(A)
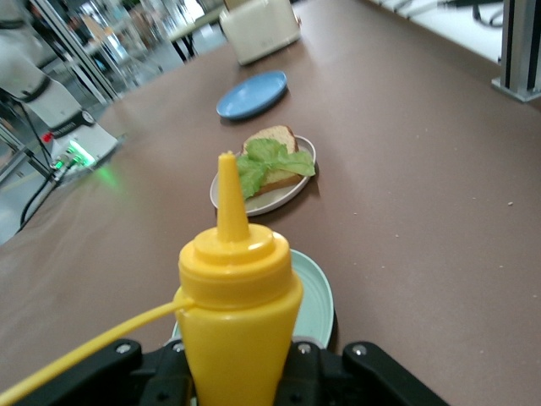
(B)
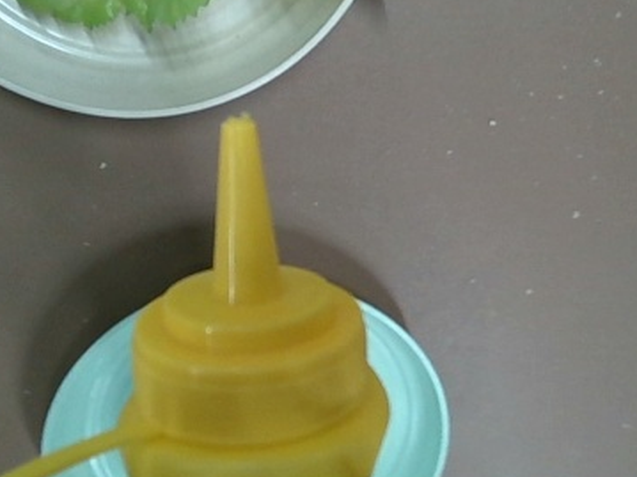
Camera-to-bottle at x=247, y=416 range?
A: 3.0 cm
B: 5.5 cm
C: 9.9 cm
C
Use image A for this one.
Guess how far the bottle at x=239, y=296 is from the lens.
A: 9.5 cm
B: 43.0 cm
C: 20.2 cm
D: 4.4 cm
A
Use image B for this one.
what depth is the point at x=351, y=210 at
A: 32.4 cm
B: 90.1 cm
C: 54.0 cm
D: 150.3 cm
A
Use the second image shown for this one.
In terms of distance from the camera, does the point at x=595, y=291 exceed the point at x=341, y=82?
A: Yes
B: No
A
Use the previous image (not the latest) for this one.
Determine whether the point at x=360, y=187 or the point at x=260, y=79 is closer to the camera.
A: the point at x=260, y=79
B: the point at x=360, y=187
B
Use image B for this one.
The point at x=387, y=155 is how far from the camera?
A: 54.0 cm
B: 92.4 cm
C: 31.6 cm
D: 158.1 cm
C
